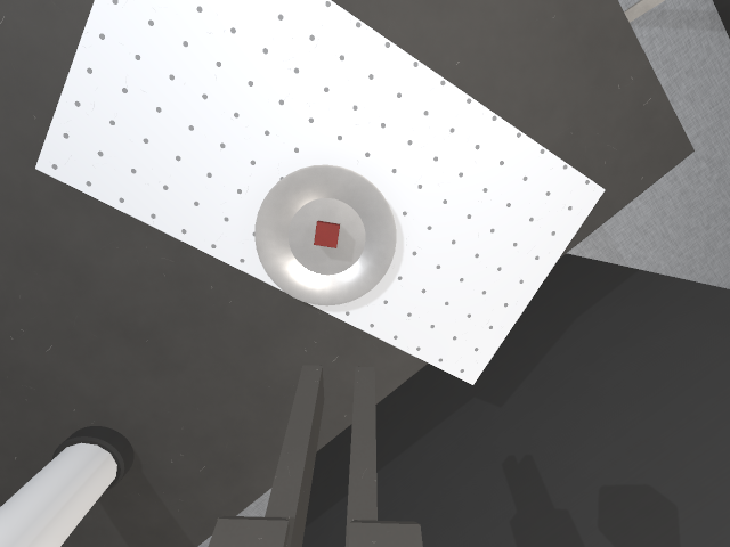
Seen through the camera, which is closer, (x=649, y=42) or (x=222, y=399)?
(x=222, y=399)

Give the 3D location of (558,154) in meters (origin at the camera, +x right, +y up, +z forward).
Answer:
(0.244, 0.150, 0.391)

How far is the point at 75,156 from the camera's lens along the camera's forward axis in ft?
1.142

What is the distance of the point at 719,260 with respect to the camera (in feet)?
4.755

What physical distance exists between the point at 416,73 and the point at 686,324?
0.606m

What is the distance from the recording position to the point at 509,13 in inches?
13.85

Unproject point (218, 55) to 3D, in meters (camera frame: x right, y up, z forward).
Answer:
(-0.159, 0.237, 0.337)

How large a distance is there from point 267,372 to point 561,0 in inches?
22.71

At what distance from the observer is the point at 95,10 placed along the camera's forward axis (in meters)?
0.320

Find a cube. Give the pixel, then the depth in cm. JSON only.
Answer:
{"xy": [326, 234], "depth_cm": 35.7}

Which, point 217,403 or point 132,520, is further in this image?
point 132,520

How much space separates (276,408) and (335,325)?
0.493 ft

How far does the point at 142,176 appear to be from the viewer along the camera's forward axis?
35.8cm

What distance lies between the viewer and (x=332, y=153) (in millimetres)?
368

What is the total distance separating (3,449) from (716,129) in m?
2.332

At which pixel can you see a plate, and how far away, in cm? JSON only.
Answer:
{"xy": [295, 230], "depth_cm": 38.0}

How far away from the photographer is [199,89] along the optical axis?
0.343 metres

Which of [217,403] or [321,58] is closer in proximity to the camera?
[321,58]

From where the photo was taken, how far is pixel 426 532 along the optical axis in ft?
1.820
